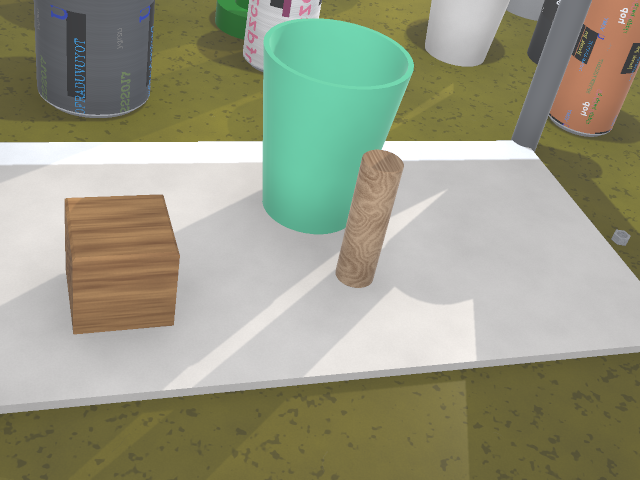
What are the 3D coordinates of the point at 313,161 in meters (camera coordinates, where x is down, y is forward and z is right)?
(-0.042, 0.452, -0.003)

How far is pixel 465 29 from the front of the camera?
69.1cm

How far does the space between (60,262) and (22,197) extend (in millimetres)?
60

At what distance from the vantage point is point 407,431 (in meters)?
0.392

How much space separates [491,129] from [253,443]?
0.351 m

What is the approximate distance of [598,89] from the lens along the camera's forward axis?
623 mm

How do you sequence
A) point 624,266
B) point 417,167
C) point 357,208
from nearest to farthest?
point 357,208 → point 624,266 → point 417,167

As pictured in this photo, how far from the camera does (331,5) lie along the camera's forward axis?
770 mm

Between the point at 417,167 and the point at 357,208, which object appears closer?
the point at 357,208

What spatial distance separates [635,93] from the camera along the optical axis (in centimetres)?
73.0

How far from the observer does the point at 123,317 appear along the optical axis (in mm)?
398

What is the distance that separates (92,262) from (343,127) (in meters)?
0.145

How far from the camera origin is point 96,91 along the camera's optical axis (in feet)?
1.771

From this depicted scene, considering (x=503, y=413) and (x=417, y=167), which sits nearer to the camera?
(x=503, y=413)

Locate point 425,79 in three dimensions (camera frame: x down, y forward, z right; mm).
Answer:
(-129, 683, 85)

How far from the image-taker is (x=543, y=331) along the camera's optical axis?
456mm

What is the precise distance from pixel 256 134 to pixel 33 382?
256 mm
